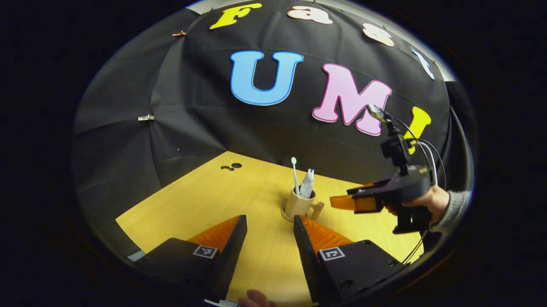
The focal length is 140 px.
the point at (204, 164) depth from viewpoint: 23 inches.
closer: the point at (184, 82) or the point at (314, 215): The point at (314, 215).
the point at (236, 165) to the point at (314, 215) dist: 18 inches.
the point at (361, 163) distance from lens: 24 inches.
